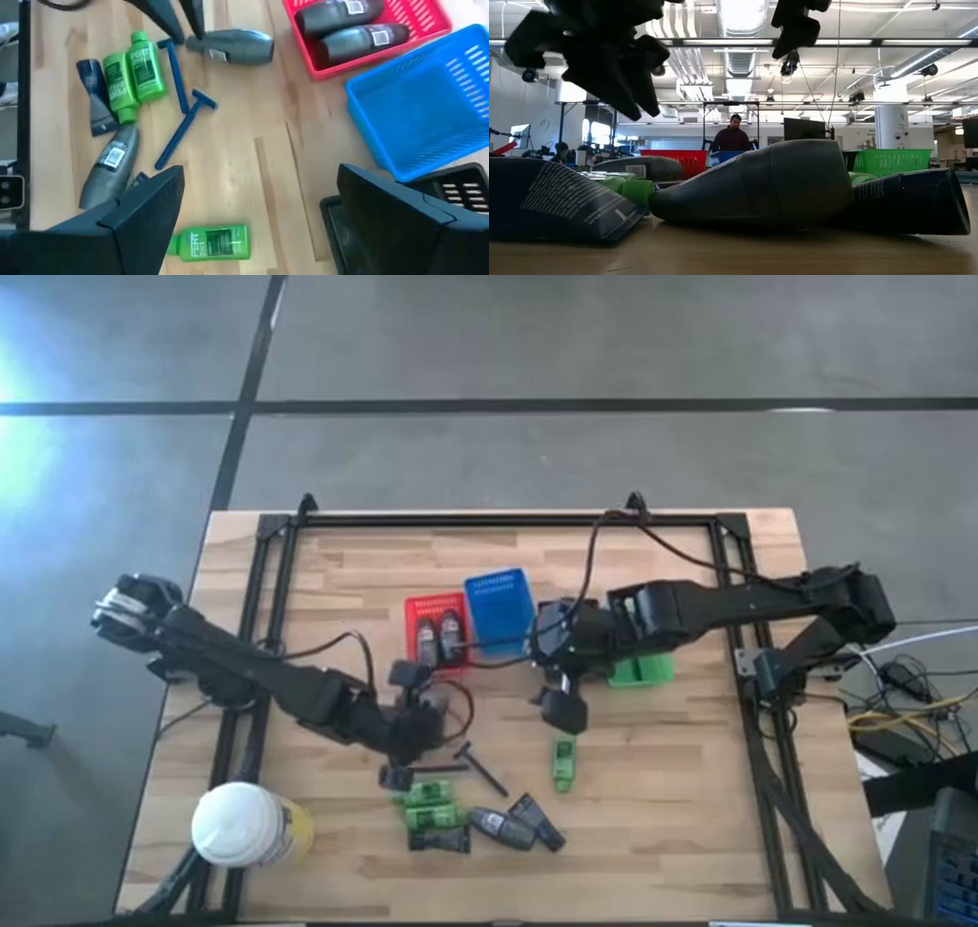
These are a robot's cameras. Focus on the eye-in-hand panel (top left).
<question>Which way must you shift to be aligned with the blue plastic basket seen at (x=428, y=107): left or right?</question>
<answer>right</answer>
<question>Along the gripper's pointing direction, how far is the fingertip plane from the blue plastic basket seen at (x=428, y=107)?</question>
<answer>about 19.4 centimetres</answer>
<question>Give me the fingertip distance to the green bottle seen at (x=210, y=243).</question>
<answer>about 19.8 centimetres</answer>
<question>Are my finger tips less than 67 centimetres off from the red plastic basket seen at (x=428, y=16)? Write 1 for yes and 0 for no.</question>
<answer>1</answer>
